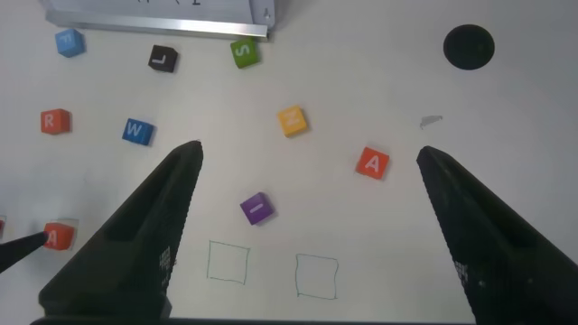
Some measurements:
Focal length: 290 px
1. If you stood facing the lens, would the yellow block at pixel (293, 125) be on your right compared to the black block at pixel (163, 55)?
no
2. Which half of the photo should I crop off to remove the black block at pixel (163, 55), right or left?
left
